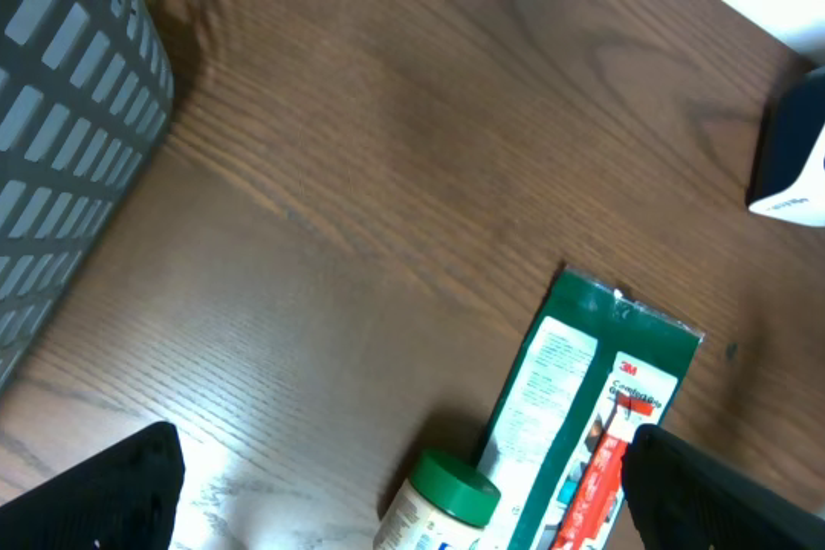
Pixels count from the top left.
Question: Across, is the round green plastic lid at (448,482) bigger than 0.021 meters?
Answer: Yes

